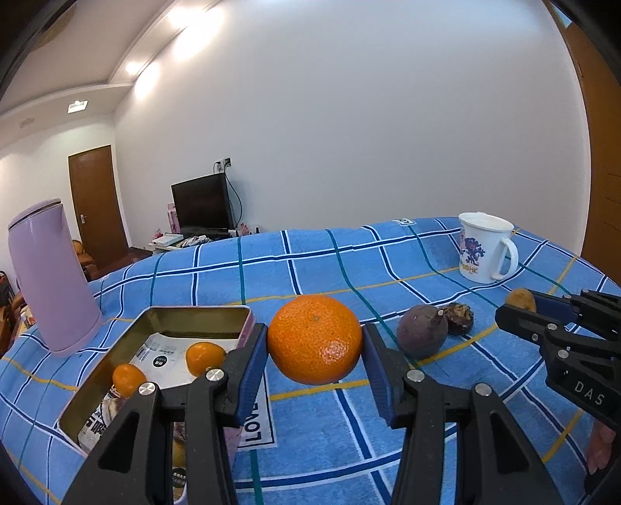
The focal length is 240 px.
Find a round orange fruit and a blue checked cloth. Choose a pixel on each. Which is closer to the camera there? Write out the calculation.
Round orange fruit: at (313, 333), depth ≈ 10.1 cm
Blue checked cloth: at (337, 453), depth ≈ 12.9 cm
Comparison: 10.1 < 12.9
Closer to the camera: round orange fruit
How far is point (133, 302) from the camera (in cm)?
31.0
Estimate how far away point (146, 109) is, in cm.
192.7
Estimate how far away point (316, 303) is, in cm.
11.3
